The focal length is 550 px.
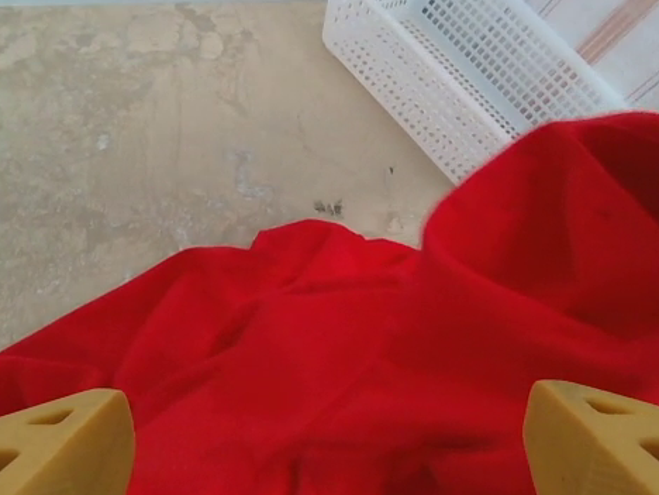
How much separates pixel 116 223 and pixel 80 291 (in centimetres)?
5.8

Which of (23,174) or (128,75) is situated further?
(128,75)

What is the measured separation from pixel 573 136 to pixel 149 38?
0.454 metres

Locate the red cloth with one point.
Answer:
(340, 367)

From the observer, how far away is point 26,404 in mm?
285

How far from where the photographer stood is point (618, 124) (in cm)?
14.1

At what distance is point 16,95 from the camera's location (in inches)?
16.02

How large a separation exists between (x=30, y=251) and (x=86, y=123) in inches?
4.76

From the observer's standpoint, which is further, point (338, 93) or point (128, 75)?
point (338, 93)

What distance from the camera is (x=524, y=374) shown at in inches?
5.66

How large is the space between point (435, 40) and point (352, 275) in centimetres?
43.8

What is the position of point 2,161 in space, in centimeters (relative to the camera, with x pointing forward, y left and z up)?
(37.7, 23.1, 6.0)

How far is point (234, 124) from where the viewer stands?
19.43 inches

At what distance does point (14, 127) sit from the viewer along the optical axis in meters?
0.394

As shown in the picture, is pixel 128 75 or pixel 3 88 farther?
pixel 128 75

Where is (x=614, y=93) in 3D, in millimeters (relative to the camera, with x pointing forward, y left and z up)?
(642, -339, 182)

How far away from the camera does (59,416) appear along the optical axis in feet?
0.270

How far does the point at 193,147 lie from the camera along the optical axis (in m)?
0.459
